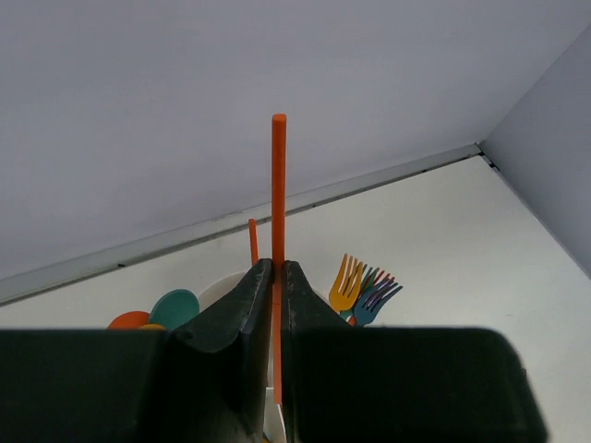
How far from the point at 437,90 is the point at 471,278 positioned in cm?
25.6

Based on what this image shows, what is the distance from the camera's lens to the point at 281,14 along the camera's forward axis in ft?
0.876

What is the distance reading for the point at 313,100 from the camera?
0.368 metres

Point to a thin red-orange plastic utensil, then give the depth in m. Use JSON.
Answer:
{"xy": [278, 175], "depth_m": 0.134}

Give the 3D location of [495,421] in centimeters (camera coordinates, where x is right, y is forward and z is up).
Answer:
(1.6, 2.9, -1.6)

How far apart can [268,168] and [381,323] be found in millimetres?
231

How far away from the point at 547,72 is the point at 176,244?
0.614 metres

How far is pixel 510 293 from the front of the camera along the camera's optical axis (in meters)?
0.496

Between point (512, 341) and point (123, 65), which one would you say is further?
point (512, 341)

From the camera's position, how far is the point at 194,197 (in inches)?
16.35

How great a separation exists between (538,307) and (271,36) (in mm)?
491

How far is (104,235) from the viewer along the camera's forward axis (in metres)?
0.397

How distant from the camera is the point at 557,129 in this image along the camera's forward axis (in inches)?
22.48

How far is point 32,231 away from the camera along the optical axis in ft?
1.114

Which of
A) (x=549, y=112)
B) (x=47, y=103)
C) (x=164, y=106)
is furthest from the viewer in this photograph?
(x=549, y=112)

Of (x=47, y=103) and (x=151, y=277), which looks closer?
(x=47, y=103)

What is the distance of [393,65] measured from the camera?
0.379m

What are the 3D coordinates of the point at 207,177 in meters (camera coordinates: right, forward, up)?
(-0.093, 0.396, 0.054)
